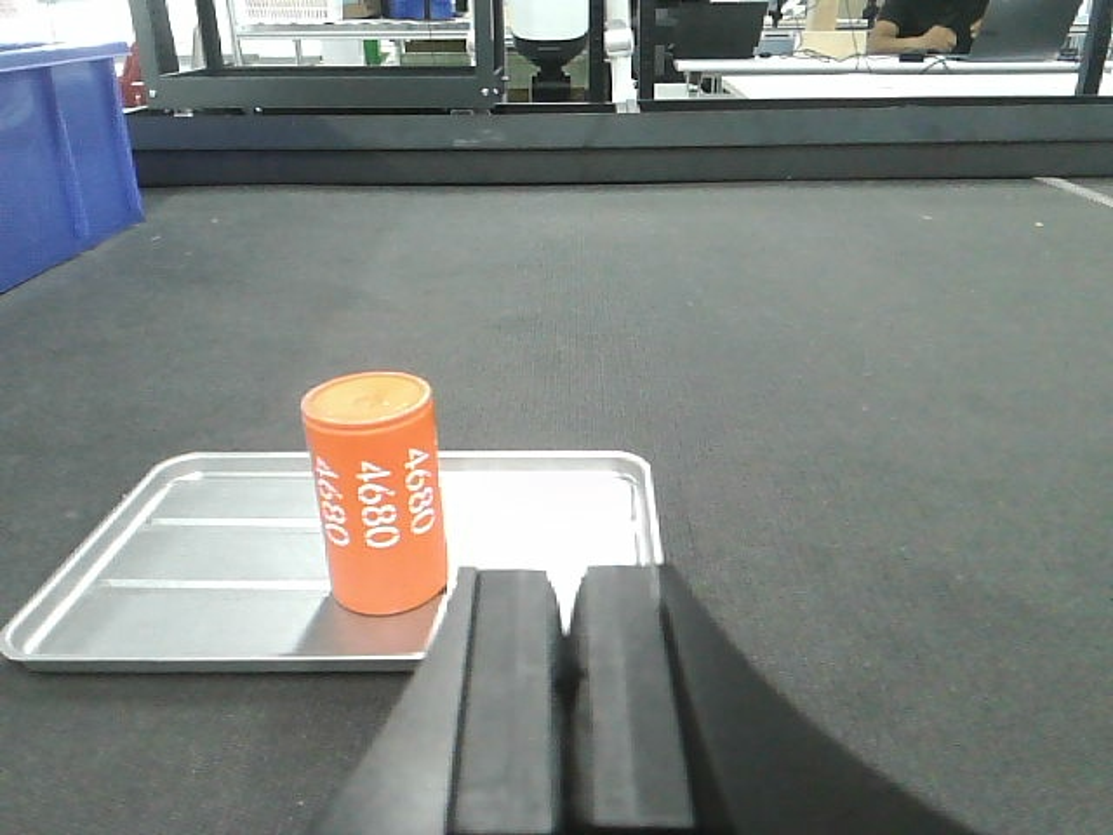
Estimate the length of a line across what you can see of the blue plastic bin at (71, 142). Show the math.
True size ≈ 17.5 cm
Endpoints: (71, 47), (71, 256)
Size in pixels = 256 − 47 = 209 px
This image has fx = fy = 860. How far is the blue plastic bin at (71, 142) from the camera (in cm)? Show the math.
Depth = focal length × true size ÷ size in pixels = 860 × 17.5 ÷ 209 = 72.0 cm
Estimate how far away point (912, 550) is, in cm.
35.7
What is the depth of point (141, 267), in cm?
73.7
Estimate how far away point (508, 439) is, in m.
0.450
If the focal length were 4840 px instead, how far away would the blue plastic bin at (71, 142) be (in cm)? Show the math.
Depth = focal length × true size ÷ size in pixels = 4840 × 17.5 ÷ 209 = 405.3 cm
